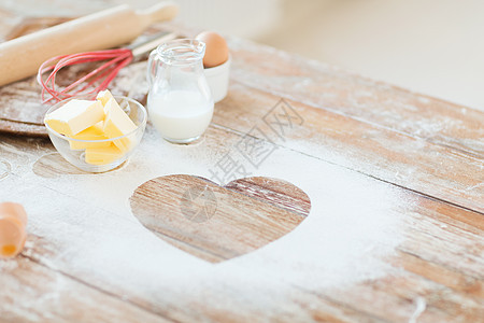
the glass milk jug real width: 75 mm
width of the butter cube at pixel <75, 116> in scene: 37 mm
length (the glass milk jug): 127 mm
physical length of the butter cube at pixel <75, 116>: 66 mm
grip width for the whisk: 57 mm
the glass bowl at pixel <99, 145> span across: 106 mm
